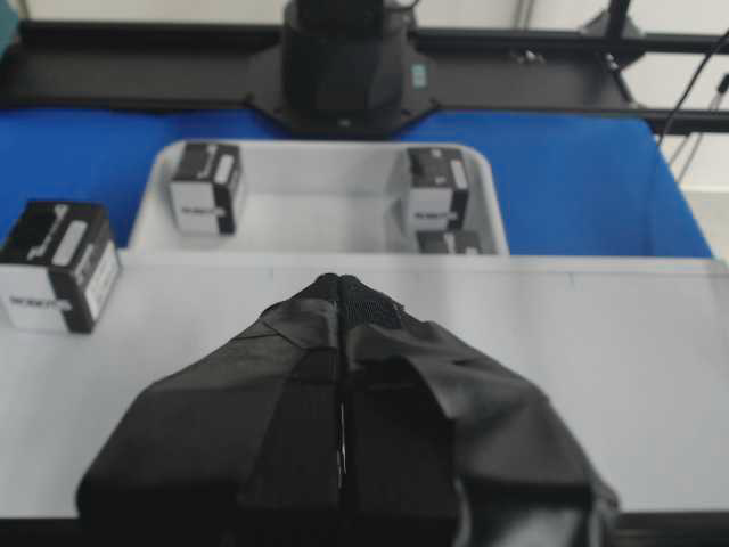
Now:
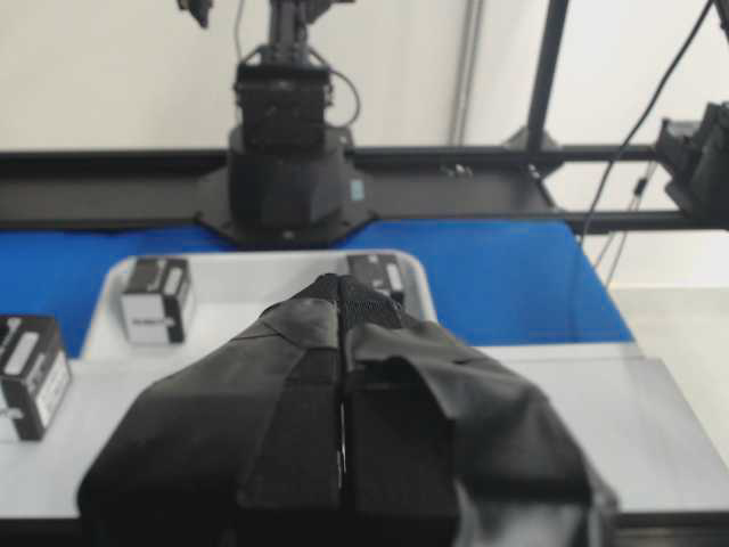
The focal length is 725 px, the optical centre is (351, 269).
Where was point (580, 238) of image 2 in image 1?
[659, 138]
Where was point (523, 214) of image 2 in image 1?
[598, 110]
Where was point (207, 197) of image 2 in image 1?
[260, 78]
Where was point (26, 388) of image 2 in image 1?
[75, 279]
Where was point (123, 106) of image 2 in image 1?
out of view
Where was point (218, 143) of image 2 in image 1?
[272, 18]
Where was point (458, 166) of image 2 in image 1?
[528, 52]
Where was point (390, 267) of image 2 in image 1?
[454, 163]
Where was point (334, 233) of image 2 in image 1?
[394, 122]
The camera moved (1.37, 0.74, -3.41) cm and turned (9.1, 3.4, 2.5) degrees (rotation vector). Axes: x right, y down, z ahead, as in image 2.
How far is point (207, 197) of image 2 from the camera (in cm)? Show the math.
Match in image 1: (260, 78)
Lens distortion: small
Without the rotation = (260, 78) rotated by (-9.1, -3.4, -2.5) degrees = (213, 201)
Shift in x = 213 - 207 = 6 px, too small to triangulate
Estimated depth ≈ 82.7 cm
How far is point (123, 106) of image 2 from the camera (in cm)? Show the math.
Match in image 1: out of view, so can't triangulate
Estimated depth ≈ 153.7 cm
